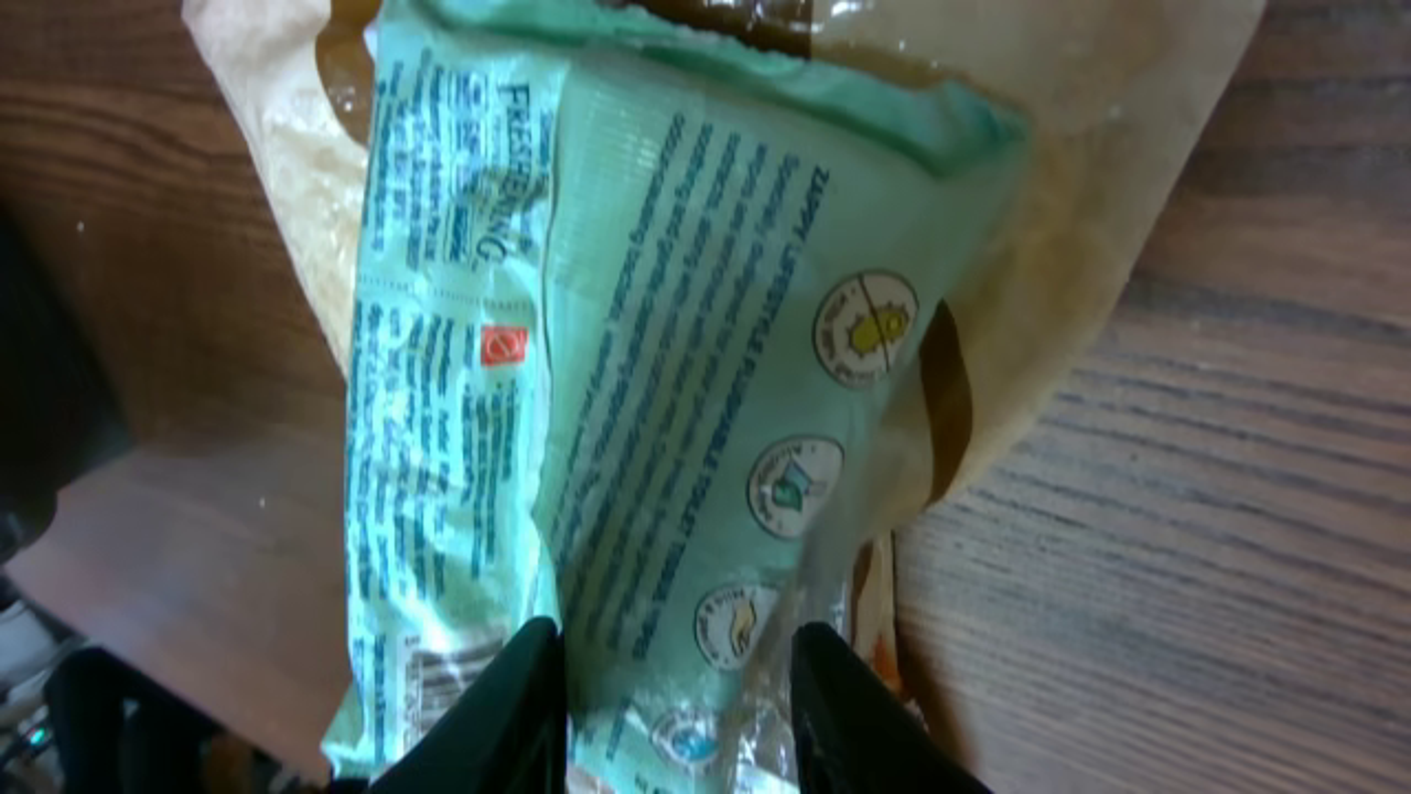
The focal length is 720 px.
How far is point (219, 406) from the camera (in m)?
0.236
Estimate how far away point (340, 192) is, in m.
0.107
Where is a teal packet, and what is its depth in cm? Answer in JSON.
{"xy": [684, 217], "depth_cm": 7.0}
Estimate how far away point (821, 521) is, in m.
0.082
